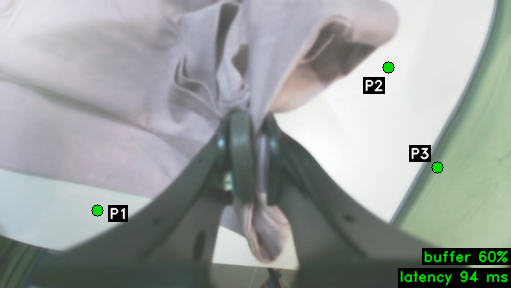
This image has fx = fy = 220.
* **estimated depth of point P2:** 19 cm
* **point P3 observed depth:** 25 cm
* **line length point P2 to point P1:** 26 cm
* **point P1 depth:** 16 cm
